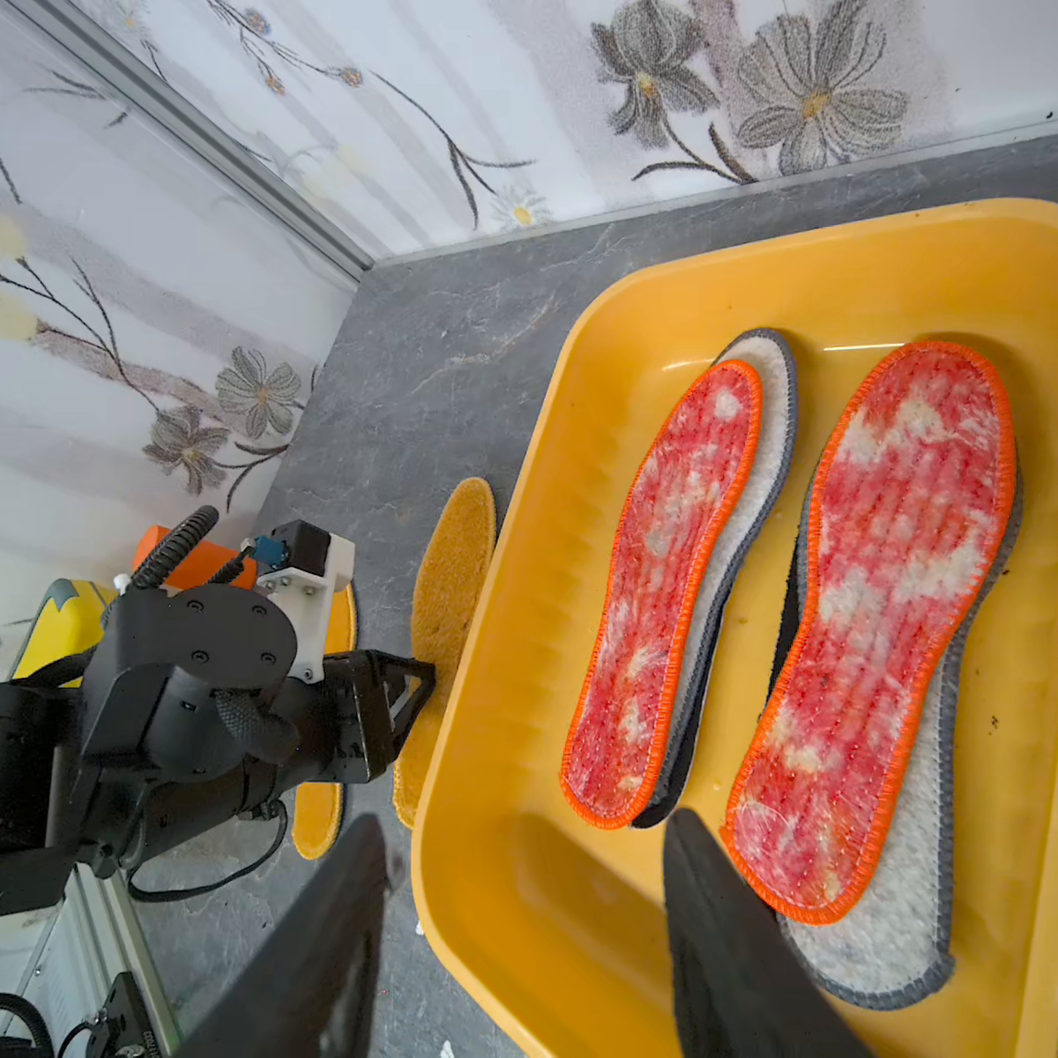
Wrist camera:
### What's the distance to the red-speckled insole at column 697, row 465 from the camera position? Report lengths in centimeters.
32.8cm

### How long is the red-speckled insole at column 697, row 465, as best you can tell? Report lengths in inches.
9.5in

